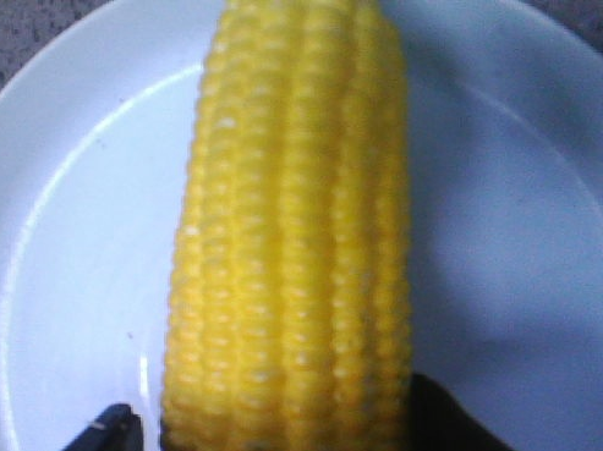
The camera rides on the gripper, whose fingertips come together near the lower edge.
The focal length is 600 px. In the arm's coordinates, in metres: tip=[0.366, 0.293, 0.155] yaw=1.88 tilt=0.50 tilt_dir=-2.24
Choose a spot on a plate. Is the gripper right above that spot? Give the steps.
Plate: pixel (38, 314)
Going straight down, the gripper lands at: (281, 444)
Gap right in the picture ≈ -0.074 m
Gap up in the picture ≈ 0.027 m
Picture right, in the arm's axes = (cos(yaw), sin(yaw)) = (cos(1.88), sin(1.88)) = (-0.304, 0.953)
Picture up, in the arm's axes = (-sin(yaw), cos(yaw)) = (-0.953, -0.304)
Move = gap right × picture right + gap up × picture up = -0.074 × (-0.304, 0.953) + 0.027 × (-0.953, -0.304) = (-0.003, -0.079) m
Goal = tip + move = (0.366, 0.293) + (-0.003, -0.079) = (0.363, 0.214) m
Length of the move = √((-0.003)² + (-0.079)²) = 0.079 m
Lined up (within 0.02 m)? 0.079 ≥ 0.02, so no
